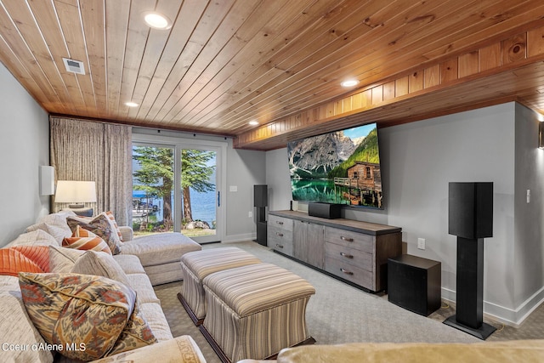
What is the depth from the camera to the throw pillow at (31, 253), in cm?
154.4
